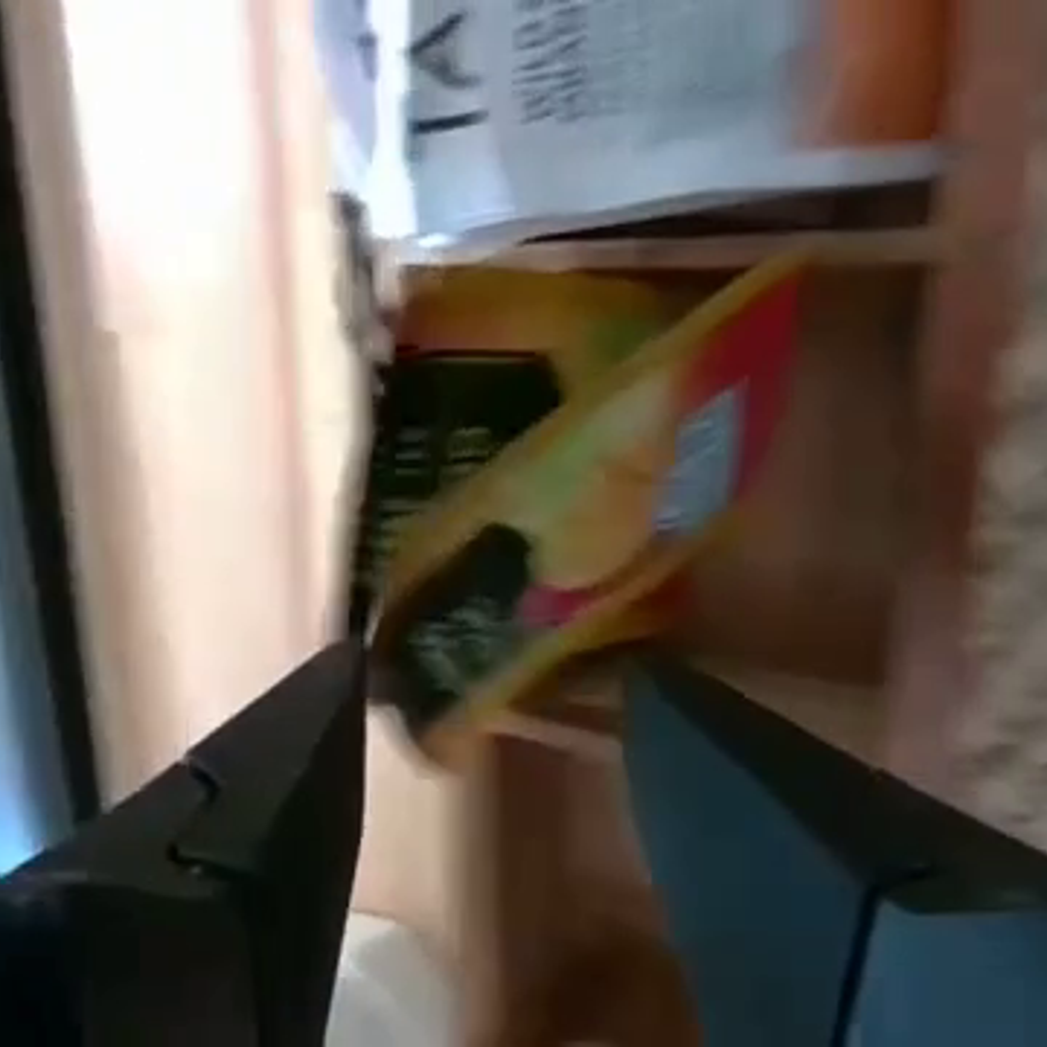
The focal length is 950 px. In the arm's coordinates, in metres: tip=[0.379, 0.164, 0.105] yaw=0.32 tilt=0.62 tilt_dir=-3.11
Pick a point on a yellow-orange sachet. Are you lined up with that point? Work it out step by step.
Yellow-orange sachet: pixel (580, 524)
Where the gripper would land if lowered vertically: (601, 644)
Error right in the image ≈ -0.002 m
Error up in the image ≈ 0.016 m
Image right, in the arm's axes = (cos(yaw), sin(yaw)) = (cos(0.32), sin(0.32)) = (0.949, 0.315)
Image up, in the arm's axes = (-sin(yaw), cos(yaw)) = (-0.315, 0.949)
Move = error right × image right + error up × image up = -0.002 × (0.949, 0.315) + 0.016 × (-0.315, 0.949) = (-0.007, 0.015) m
New position = tip + move = (0.379, 0.164) + (-0.007, 0.015) = (0.372, 0.179) m
Length of the move = √((-0.007)² + 0.015²) = 0.017 m
Lined up (within 0.02 m)? 0.017 < 0.02, so yes
